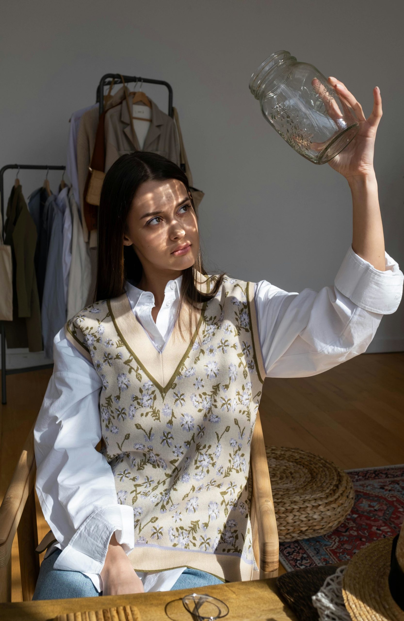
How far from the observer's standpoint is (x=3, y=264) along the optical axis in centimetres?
319

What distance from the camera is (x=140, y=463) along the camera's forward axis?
1.22 meters

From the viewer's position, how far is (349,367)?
167 inches

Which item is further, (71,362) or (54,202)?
(54,202)

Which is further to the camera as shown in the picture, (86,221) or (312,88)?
(86,221)

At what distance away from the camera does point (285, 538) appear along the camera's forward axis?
2.03 meters

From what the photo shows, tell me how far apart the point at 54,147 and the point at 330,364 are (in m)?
3.40

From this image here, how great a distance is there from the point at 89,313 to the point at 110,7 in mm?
3442

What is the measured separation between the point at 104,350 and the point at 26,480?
1.02ft

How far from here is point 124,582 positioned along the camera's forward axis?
1.00m

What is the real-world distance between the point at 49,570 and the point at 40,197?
2.89 metres

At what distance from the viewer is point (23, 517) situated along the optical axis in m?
1.19

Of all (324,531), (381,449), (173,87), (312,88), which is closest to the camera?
(312,88)

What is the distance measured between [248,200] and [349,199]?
0.86 m

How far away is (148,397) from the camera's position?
3.97 ft

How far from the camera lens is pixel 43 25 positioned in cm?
387

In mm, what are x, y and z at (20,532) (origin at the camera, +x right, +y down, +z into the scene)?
(-376, 461, 1171)

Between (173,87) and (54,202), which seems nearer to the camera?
(54,202)

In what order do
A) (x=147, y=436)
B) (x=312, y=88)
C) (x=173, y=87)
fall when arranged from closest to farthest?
(x=312, y=88), (x=147, y=436), (x=173, y=87)

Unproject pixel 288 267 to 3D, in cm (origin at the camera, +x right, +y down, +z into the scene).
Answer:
(72, -36, 465)

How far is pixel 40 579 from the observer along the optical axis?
1.07 m

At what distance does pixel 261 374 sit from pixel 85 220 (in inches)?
82.3

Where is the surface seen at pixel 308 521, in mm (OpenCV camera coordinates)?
(383, 760, 2027)
